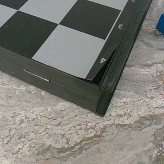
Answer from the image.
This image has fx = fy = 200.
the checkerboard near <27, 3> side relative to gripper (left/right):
left
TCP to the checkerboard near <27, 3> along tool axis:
11.5 cm
